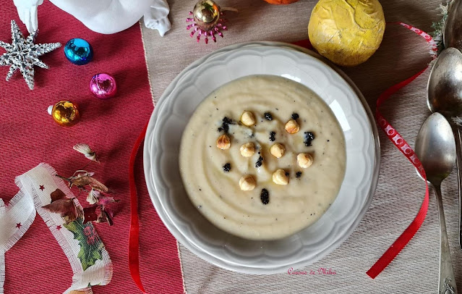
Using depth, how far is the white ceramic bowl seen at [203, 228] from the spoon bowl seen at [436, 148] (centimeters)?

approximately 23.8 centimetres

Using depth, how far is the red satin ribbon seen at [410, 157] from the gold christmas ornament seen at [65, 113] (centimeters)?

approximately 33.3 centimetres

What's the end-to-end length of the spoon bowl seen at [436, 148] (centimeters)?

approximately 6.9 centimetres

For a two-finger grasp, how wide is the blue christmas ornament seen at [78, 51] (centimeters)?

approximately 2.5 centimetres

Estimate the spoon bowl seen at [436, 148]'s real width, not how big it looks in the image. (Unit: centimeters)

approximately 3.8 centimetres

